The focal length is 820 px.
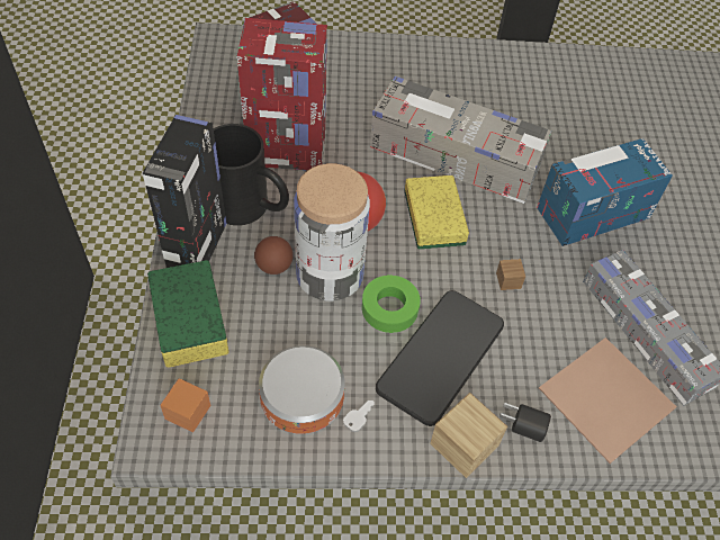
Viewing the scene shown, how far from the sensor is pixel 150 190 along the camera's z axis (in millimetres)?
810

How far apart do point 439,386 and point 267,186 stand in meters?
0.335

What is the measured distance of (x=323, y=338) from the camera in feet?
2.901

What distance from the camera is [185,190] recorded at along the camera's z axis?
0.801 metres

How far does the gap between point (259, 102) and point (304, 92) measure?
55 millimetres

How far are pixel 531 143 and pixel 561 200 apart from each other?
8.5 centimetres

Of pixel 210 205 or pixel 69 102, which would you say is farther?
pixel 69 102

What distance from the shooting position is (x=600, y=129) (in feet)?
3.573

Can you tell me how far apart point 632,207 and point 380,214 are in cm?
30.3

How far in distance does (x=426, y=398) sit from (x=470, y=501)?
0.702 m

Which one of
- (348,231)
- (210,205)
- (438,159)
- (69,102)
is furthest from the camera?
(69,102)

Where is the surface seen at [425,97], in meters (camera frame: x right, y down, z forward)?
(0.082, -0.214, 1.013)

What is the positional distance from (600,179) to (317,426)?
425 millimetres

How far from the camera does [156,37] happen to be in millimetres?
2140

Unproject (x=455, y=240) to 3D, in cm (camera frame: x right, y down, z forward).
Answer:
(11.1, -3.5, 95.2)

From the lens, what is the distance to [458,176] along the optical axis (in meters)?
1.019

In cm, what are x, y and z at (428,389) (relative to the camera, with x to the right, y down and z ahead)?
(7.0, 12.4, 84.4)

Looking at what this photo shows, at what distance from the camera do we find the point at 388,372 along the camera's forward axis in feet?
2.801

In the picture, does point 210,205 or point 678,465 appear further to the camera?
point 210,205

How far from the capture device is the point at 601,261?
0.915m

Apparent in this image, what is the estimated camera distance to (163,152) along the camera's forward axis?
805 millimetres

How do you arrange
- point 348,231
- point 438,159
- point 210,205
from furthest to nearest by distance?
1. point 438,159
2. point 210,205
3. point 348,231

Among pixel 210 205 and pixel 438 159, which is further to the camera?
pixel 438 159
